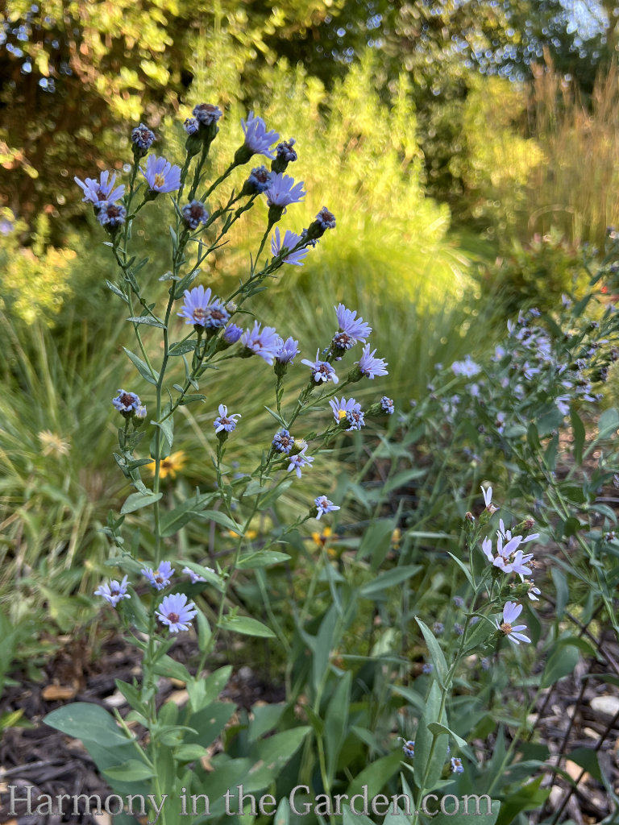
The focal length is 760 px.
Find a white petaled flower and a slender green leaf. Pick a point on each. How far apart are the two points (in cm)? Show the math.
White petaled flower: at (508, 554), depth ≈ 50.5 cm
Slender green leaf: at (246, 626), depth ≈ 58.8 cm
Offset in the image plane ≈ 19.4 cm
Depth offset = 58.8 − 50.5 = 8.3 cm
Total distance = √(offset in the image plane² + depth offset²) = √(19.4² + 8.3²) = 21.1 cm
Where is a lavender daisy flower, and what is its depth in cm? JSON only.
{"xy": [204, 308], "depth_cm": 49.6}
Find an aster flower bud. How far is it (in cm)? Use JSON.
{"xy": [201, 127], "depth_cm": 49.9}
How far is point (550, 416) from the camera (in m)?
0.76
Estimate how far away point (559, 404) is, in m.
0.79
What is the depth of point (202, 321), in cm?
48.5
